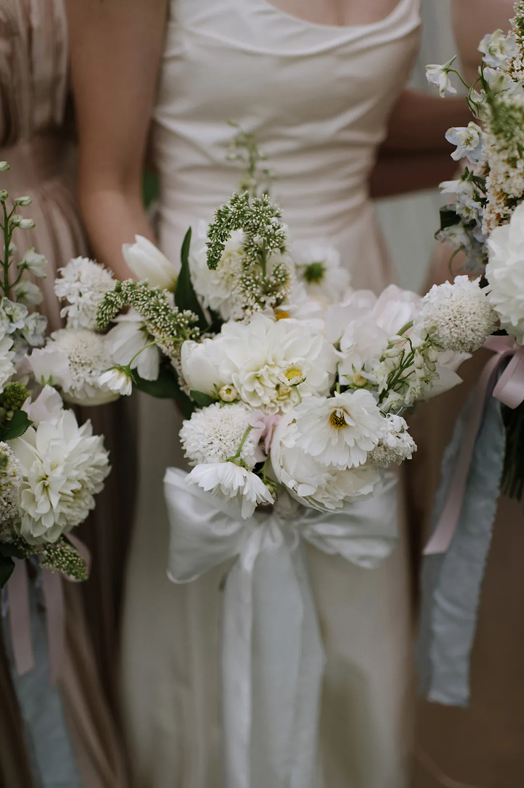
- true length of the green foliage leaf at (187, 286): 0.100 m
